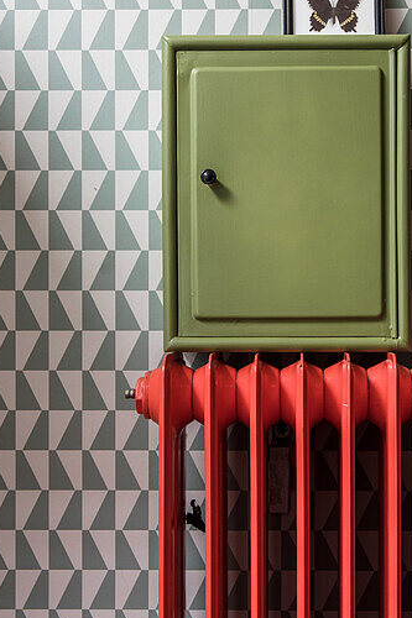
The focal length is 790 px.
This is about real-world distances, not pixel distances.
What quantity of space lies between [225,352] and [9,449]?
1.09 ft

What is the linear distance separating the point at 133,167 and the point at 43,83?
0.17 metres

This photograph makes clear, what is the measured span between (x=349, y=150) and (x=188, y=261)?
22 cm

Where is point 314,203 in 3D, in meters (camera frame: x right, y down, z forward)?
(0.13, -0.12, 0.90)

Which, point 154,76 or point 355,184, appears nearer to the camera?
point 355,184

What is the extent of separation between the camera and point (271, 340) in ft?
2.99

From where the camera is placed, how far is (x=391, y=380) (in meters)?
0.84

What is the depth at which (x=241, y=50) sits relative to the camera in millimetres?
926

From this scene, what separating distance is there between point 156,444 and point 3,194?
16.1 inches

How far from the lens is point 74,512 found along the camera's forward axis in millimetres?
1111

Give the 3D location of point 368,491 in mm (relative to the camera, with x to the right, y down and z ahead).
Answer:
(223, 251, 1066)

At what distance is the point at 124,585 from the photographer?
110 centimetres

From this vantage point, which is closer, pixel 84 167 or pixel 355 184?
pixel 355 184

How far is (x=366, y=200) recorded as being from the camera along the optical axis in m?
0.90

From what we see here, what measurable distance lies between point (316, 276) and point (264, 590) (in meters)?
0.36

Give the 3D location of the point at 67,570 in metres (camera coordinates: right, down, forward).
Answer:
(-0.19, 0.36, 1.11)

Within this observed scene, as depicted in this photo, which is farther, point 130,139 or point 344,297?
point 130,139

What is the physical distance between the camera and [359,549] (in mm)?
1064

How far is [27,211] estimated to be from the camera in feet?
3.74

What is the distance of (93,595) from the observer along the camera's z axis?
3.61ft

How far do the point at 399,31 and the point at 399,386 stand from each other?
53 cm
